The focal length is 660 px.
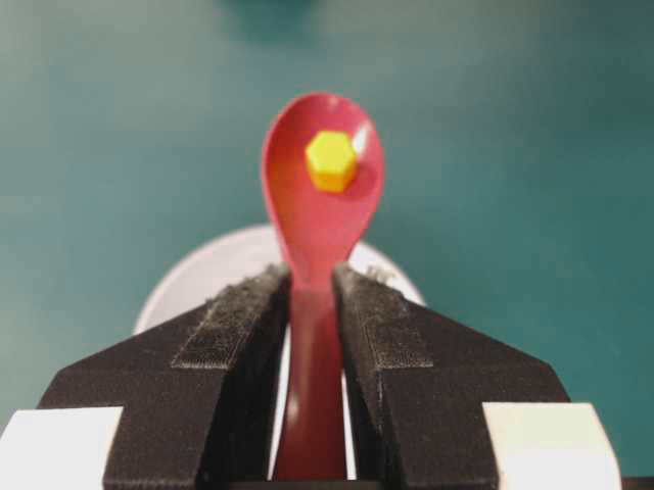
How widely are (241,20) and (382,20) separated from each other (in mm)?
117

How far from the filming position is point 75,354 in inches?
15.65

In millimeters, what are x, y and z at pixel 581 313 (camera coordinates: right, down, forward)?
(168, 38, 430)

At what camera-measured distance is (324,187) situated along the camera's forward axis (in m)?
0.189

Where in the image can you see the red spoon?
(319,203)

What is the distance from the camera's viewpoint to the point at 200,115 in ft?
1.619

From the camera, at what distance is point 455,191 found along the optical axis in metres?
0.472

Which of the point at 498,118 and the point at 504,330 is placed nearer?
the point at 504,330

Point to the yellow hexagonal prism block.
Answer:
(332, 159)

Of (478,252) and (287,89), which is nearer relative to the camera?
(478,252)

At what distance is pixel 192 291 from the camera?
368 mm

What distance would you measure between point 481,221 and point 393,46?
174 millimetres

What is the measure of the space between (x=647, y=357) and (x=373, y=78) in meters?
0.282

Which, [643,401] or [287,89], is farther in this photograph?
[287,89]

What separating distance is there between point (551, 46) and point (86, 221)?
15.48 inches

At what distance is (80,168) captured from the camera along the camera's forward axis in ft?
1.522

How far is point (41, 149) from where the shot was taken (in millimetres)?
471

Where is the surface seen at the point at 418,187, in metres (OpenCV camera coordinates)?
(0.068, -0.048, 0.472)

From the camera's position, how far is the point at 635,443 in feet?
1.278
